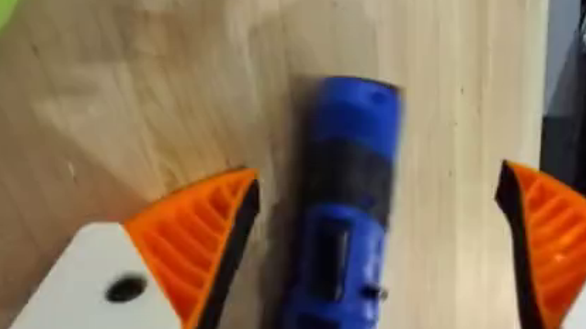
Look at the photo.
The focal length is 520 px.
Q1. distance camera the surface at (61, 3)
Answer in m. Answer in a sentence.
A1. Seen from the camera, the surface at (61, 3) lies at a depth of 0.156 m.

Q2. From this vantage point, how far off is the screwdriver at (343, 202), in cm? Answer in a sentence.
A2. Seen from the camera, the screwdriver at (343, 202) lies at a depth of 21.5 cm.

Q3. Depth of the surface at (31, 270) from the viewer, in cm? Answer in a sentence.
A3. Looking through the camera, the surface at (31, 270) is about 18.6 cm away.

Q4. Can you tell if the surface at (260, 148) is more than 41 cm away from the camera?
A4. no

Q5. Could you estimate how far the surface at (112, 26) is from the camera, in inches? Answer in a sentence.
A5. The depth of the surface at (112, 26) is 6.6 in.

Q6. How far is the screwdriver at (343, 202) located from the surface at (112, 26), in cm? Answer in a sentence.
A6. The distance separating the screwdriver at (343, 202) and the surface at (112, 26) is roughly 10.8 cm.

